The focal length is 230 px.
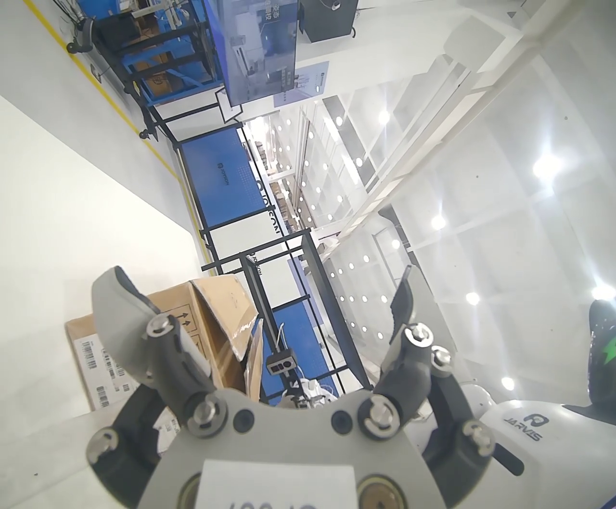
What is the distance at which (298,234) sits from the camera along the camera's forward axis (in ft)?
3.69

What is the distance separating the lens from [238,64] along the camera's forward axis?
2.22 meters

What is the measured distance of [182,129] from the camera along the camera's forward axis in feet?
10.29

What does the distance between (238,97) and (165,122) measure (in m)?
0.98

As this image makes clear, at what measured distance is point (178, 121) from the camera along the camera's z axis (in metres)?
2.96

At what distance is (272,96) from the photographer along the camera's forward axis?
306.0 cm

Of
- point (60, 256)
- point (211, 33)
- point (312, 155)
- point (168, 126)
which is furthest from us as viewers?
point (312, 155)

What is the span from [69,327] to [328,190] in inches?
272.10

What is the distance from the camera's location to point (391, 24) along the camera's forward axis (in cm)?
285.2

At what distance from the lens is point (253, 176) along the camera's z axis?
3390 mm

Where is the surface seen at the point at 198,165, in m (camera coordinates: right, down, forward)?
(-1.423, -1.397, 3.399)

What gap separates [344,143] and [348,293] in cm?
427.2

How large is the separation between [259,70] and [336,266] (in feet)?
18.54

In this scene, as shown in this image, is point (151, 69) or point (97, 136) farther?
point (151, 69)

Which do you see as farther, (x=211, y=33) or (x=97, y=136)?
(x=211, y=33)

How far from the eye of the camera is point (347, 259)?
712.4 cm

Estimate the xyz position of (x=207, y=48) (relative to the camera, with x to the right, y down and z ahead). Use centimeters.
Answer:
(-78.8, -191.2, 198.4)
